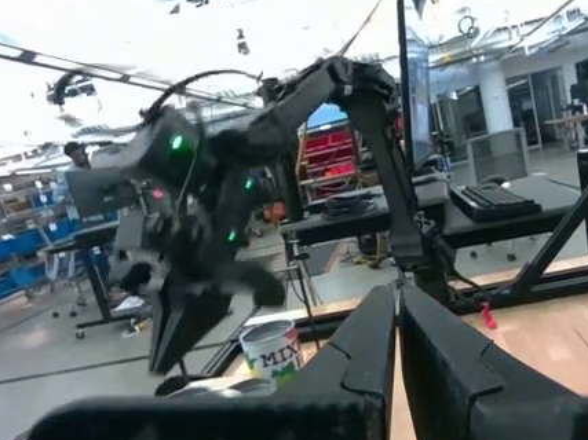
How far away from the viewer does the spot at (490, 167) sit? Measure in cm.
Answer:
The depth is 367.5 centimetres.
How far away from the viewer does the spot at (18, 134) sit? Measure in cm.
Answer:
The depth is 526.6 centimetres.
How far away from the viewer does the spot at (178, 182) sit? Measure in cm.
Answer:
The depth is 42.6 centimetres.
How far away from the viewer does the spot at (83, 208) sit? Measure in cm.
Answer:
The depth is 450.5 centimetres.
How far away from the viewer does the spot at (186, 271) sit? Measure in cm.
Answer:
The depth is 41.7 centimetres.
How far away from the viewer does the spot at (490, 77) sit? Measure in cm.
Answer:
The depth is 441.4 centimetres.
